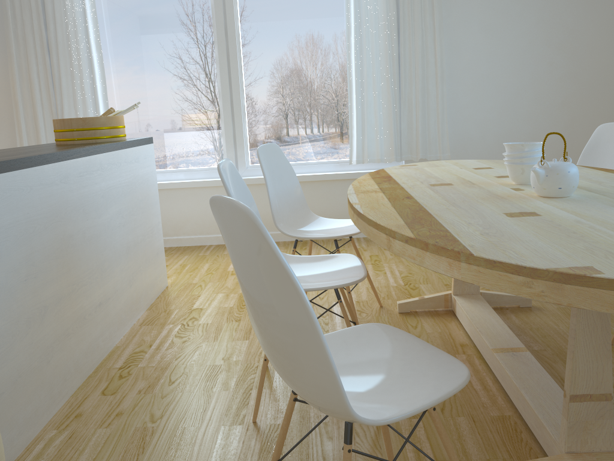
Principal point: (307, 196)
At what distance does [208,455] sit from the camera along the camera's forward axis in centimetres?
167

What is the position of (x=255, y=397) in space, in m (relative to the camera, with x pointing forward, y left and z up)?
(2.00, 0.19, -0.75)

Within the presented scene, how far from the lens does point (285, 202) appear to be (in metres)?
2.74

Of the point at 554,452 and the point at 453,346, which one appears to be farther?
the point at 453,346

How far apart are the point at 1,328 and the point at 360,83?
3.10 meters

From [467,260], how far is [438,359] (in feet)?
0.82

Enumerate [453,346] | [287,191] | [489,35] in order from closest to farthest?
[453,346], [287,191], [489,35]

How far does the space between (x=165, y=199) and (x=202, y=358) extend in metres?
2.24

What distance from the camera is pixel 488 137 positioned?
4.22 metres

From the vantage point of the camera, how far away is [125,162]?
2795 millimetres

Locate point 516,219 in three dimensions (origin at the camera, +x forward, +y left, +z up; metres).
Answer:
(1.45, -0.57, -0.06)

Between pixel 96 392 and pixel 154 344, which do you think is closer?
pixel 96 392

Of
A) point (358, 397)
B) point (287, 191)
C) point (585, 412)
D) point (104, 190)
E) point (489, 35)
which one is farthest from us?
point (489, 35)

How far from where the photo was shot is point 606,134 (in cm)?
281

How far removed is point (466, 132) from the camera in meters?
4.22

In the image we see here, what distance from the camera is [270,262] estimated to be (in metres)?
0.93

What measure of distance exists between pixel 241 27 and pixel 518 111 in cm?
229

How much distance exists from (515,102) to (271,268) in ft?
12.3

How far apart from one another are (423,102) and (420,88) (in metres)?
0.11

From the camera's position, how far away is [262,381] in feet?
6.05

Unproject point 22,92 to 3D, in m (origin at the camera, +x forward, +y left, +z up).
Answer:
(4.20, 2.25, 0.82)

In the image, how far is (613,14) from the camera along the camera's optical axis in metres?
4.04

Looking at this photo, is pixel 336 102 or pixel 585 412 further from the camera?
pixel 336 102
